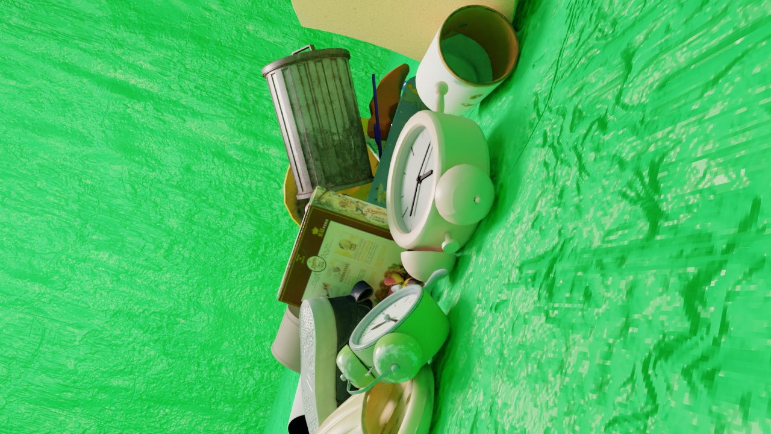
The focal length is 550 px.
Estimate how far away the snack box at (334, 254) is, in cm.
62.4
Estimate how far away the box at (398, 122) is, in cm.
77.6
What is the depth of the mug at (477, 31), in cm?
58.0
